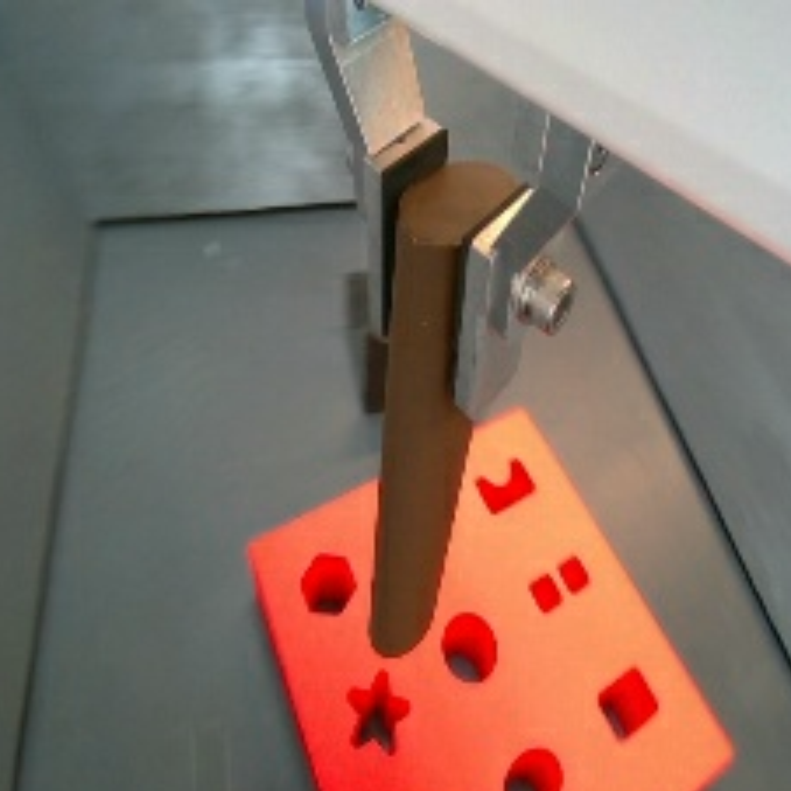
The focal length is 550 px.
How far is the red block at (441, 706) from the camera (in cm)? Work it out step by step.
Real span ≈ 22.8 cm
Edge pixels: (315, 770), (643, 606)
Span in the image = √((643 − 315)² + (770 − 606)²) = 367 px
Depth = focal length × real span / span in the image = 550 × 22.8 / 367 = 34.2 cm
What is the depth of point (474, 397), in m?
0.131
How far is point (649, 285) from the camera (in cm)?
57.1
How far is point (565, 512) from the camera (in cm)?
40.0
